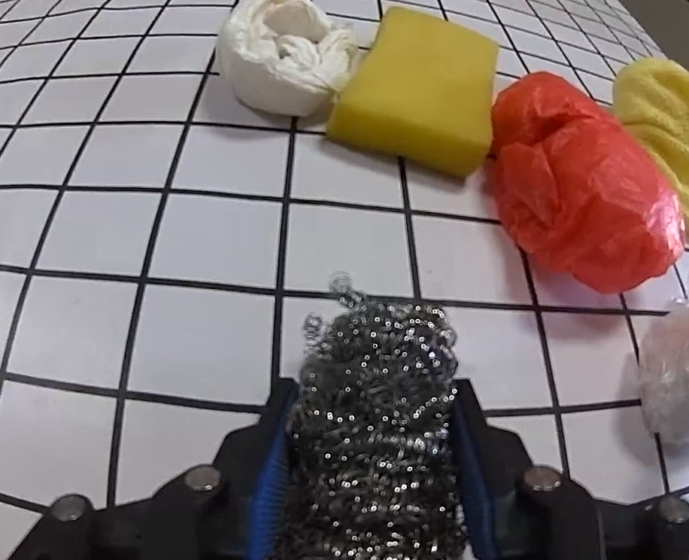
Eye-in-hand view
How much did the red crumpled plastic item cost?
I can't tell its price from the photo.

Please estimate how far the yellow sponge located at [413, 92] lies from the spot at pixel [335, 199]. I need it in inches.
About 2.2 inches

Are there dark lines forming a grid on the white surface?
Yes, there are.

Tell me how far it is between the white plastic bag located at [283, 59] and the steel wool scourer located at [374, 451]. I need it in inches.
About 5.8 inches

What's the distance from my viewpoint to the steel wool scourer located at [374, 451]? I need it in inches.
About 3.8 inches

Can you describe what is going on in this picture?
A gripper with dark jaws and blue inner pads is holding a shiny, curly metal scourer over a white surface with a black grid. Beyond it are a crumpled white bundle, a yellow block that looks like a sponge, a crumpled red plastic bundle and a soft yellow item. Part of a pale, translucent crumpled item shows at the right edge.

